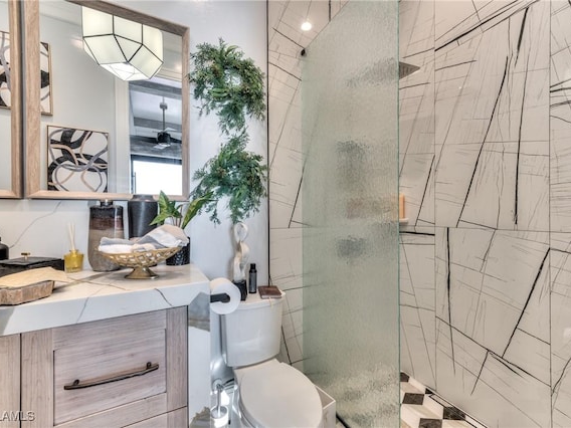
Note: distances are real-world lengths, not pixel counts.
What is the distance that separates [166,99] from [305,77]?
2.83 ft

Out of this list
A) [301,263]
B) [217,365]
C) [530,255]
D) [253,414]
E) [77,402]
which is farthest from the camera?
[301,263]

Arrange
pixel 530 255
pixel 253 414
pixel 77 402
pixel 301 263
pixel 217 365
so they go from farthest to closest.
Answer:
pixel 301 263
pixel 217 365
pixel 530 255
pixel 253 414
pixel 77 402

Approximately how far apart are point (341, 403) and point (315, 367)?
0.27 metres

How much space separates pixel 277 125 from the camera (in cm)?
187

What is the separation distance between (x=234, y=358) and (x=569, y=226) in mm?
1574

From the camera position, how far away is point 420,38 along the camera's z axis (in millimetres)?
1887

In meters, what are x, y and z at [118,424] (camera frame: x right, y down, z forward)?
(-0.49, 0.61, 0.86)

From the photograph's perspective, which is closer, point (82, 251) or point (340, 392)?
point (82, 251)

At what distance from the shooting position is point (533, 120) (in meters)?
1.33

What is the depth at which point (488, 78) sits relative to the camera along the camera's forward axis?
4.92 feet

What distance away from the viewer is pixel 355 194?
4.58ft

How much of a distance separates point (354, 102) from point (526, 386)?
153cm

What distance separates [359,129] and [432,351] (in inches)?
57.4

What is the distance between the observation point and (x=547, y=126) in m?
1.28

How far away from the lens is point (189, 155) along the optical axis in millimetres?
1581

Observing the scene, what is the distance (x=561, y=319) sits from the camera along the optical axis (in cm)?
123

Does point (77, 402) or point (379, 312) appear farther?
point (379, 312)

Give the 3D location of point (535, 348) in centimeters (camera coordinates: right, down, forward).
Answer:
(112, 60, 132)

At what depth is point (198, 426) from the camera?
37.8 inches

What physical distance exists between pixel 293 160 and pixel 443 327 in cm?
136

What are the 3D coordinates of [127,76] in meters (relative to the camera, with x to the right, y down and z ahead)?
(-0.76, -0.65, 1.41)
